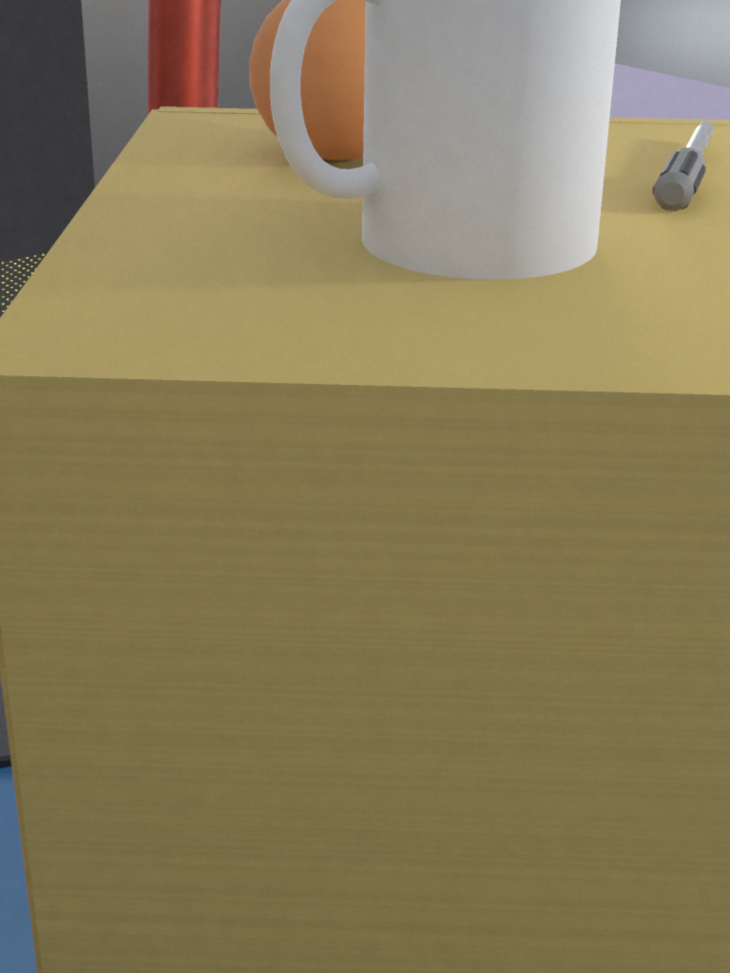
Input: Determine the additional camera distance of the point at (3,723) over the point at (423,447).
Output: 0.469 m.
Input: dist the screwdriver located at (683,171) to the point at (363,678)?
Output: 0.245 m.
Input: Distance of the screwdriver located at (683,171) from camera < 1 m? Yes or no?
Output: Yes.
Input: Need depth of the point at (476,64) from the camera.
Output: 0.448 m.
Input: Depth estimate for the point at (631,535), please.
Output: 0.417 m.
Input: Report the depth value at the point at (363,678).
Output: 0.443 m.
Input: Between the point at (423,447) and the point at (631,535), how far is it?
Output: 0.068 m.
